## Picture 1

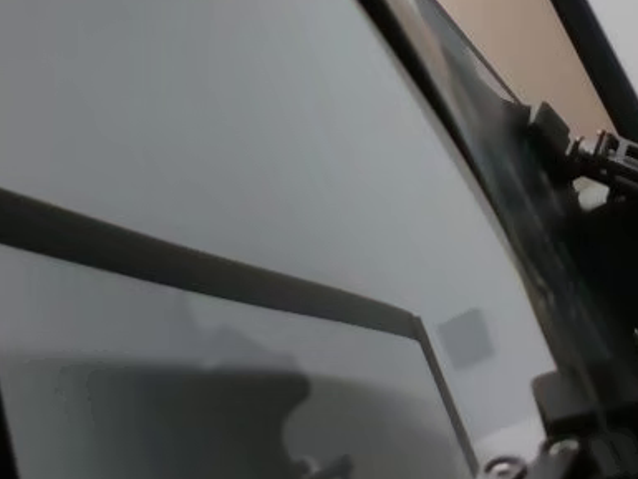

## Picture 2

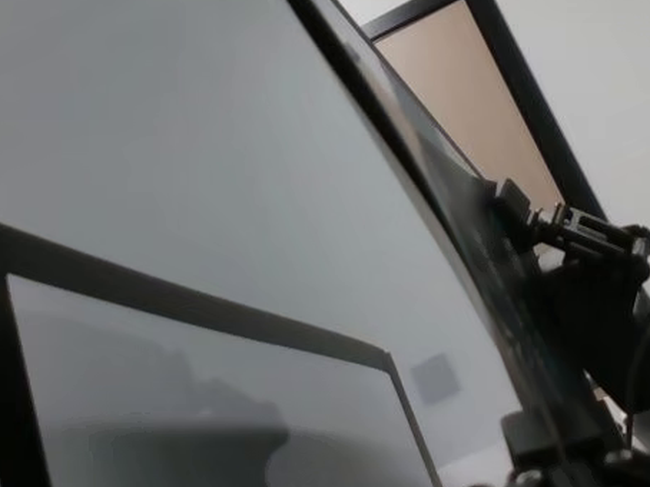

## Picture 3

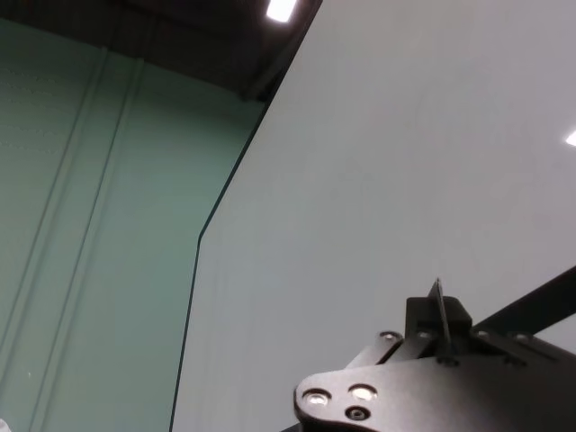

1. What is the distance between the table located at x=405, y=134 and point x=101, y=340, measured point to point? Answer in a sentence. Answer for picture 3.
The distance separating the table located at x=405, y=134 and point x=101, y=340 is roughly 49.1 in.
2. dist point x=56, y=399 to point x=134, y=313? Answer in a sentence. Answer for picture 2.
From point x=56, y=399 to point x=134, y=313 it is 2.2 in.
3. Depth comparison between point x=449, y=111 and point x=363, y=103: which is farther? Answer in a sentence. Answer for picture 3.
Comparing how far point x=449, y=111 and point x=363, y=103 are from the camera, the farther is point x=363, y=103.
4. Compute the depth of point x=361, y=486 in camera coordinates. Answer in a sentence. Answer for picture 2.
The camera sees point x=361, y=486 at a depth of 14.8 in.
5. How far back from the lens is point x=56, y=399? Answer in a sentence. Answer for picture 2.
The distance between the lens and point x=56, y=399 is 8.8 in.
